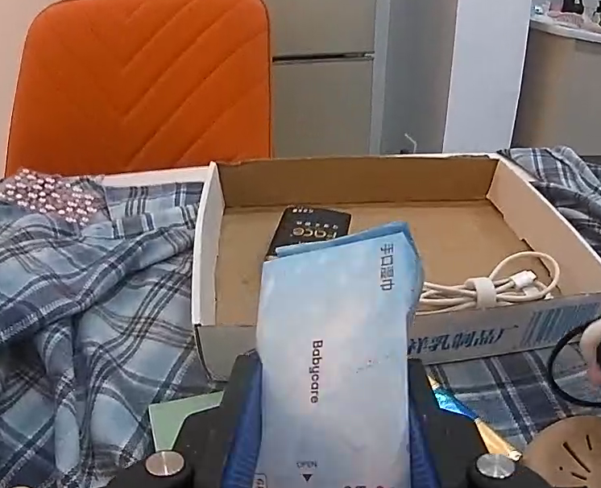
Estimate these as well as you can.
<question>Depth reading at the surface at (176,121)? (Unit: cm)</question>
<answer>Approx. 52 centimetres.</answer>
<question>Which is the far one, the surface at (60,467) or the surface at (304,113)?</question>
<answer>The surface at (304,113).</answer>
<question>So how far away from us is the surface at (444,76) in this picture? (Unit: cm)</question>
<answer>Approx. 124 centimetres.</answer>
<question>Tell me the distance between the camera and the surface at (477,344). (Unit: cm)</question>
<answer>Approx. 25 centimetres.</answer>
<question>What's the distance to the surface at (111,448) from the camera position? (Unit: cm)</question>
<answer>Approx. 19 centimetres.</answer>
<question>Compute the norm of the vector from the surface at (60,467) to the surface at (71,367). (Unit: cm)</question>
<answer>Approx. 6 centimetres.</answer>
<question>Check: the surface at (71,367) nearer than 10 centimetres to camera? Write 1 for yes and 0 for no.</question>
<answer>0</answer>
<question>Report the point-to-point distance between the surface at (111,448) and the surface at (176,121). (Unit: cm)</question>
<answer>Approx. 40 centimetres.</answer>
